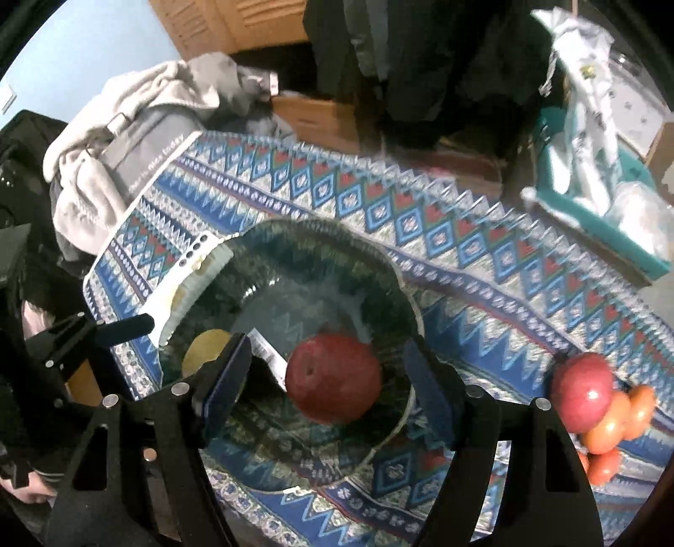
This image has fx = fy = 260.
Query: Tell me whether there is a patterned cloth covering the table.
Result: Yes, a patterned cloth covers the table.
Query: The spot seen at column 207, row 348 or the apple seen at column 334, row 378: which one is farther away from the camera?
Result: the spot seen at column 207, row 348
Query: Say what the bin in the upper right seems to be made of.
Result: Plastic
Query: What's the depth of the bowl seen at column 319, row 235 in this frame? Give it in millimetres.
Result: 253 millimetres
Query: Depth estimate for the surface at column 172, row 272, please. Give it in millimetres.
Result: 307 millimetres
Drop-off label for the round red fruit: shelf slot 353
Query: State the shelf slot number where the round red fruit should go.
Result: Shelf slot 353
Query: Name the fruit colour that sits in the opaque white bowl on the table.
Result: The bowl is transparent, not opaque white.
